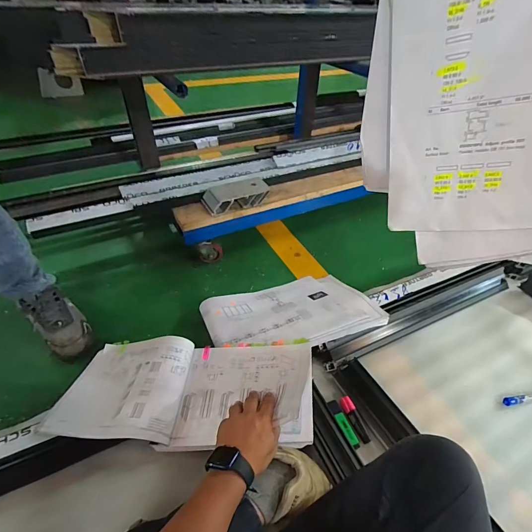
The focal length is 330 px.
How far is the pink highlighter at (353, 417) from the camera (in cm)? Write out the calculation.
Opposite edges: (343, 396), (367, 443)
True size ≈ 12.1 cm
Size in the image = √((367 − 343)² + (443 − 396)²) = 53 px
Depth = focal length × true size ÷ size in the image = 330 × 12.1 ÷ 53 = 75.3 cm
